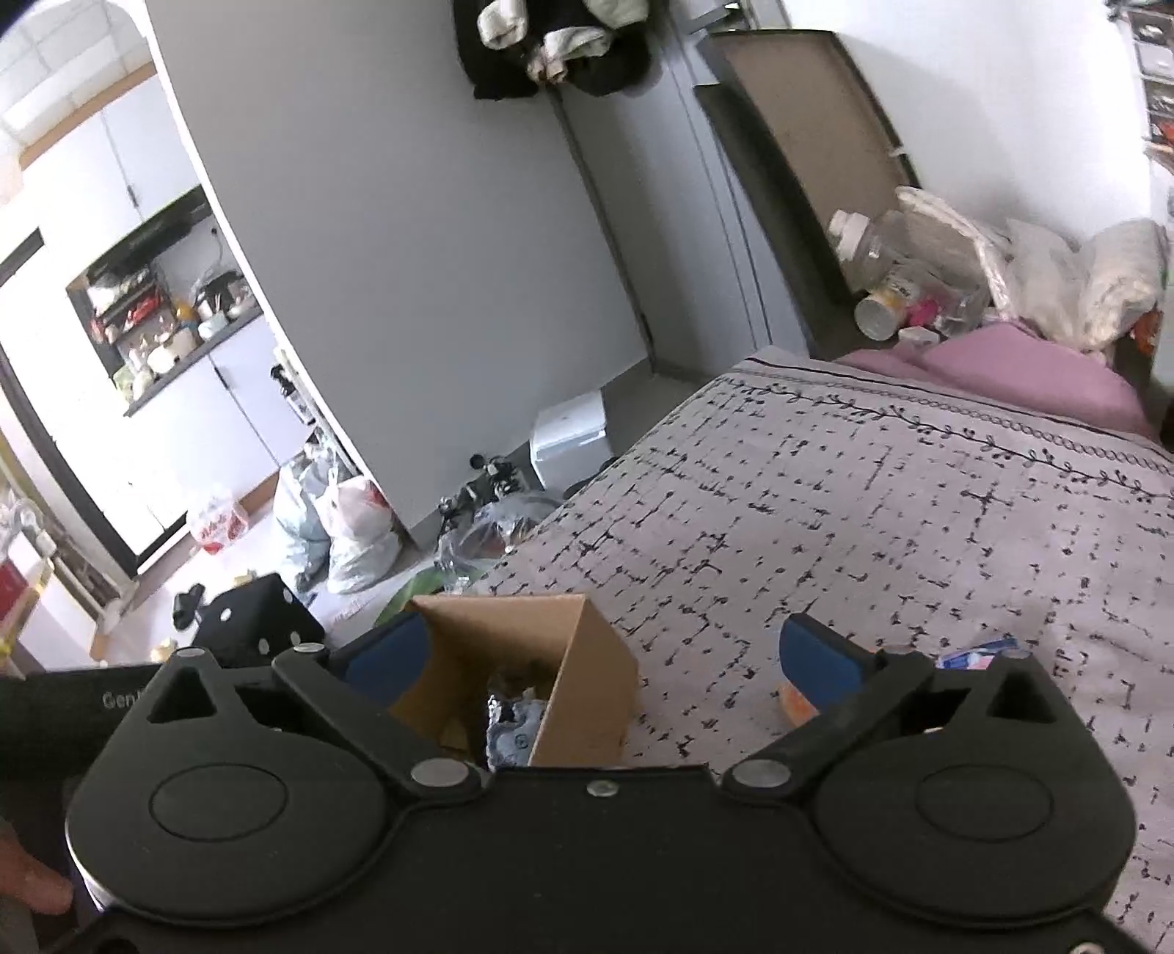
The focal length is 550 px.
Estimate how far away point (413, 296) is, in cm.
125.4
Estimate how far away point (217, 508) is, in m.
1.972
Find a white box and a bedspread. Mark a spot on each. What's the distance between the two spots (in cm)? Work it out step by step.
White box: pixel (569, 445), depth ≈ 134.8 cm
Bedspread: pixel (894, 511), depth ≈ 38.3 cm
Gap in the image plane ≈ 33.2 cm
Depth gap = 134.8 - 38.3 = 96.5 cm
Total distance = √(gap in the image plane² + depth gap²) = √(33.2² + 96.5²) = 102.1 cm
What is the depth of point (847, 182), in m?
0.668
